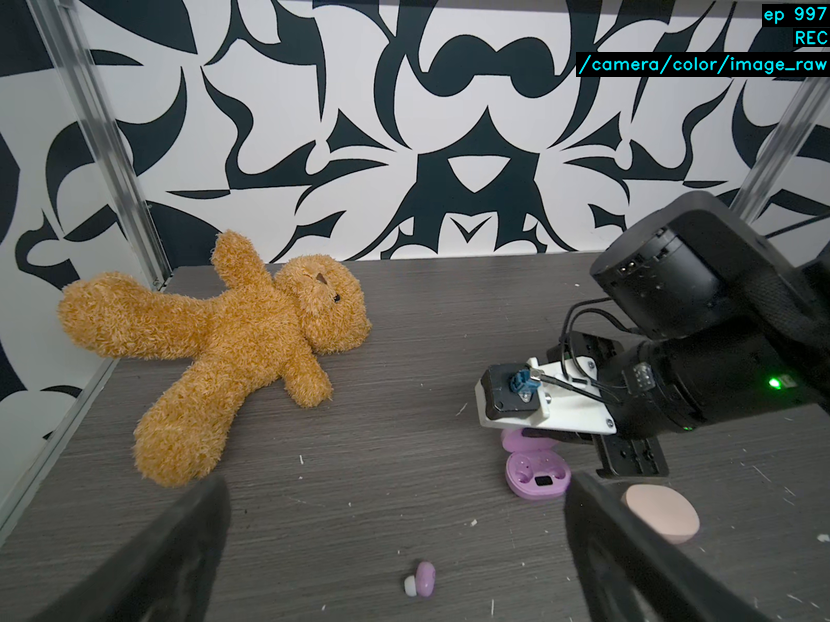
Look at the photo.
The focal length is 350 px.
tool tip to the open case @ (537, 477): 0.29 m
